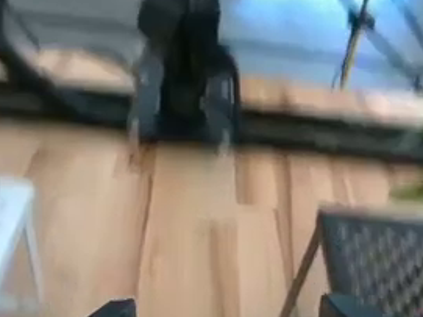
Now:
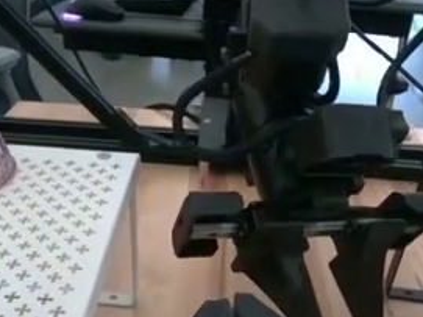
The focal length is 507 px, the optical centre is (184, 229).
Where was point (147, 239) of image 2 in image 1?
[63, 232]
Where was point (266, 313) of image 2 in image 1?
on the gripper
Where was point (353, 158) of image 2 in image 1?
moved
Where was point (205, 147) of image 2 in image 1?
[138, 114]
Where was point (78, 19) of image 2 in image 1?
out of view
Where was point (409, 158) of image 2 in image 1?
[352, 135]
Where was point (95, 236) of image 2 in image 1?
out of view
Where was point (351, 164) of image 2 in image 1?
moved
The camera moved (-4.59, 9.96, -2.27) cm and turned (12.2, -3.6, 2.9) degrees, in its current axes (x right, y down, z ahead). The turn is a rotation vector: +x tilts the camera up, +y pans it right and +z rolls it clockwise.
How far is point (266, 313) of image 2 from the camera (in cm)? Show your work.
Match in image 1: it moves with the camera, so can't triangulate
Depth ≈ 9.3 cm
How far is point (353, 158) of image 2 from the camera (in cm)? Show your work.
Match in image 1: it moved, so can't triangulate
Depth ≈ 29.0 cm
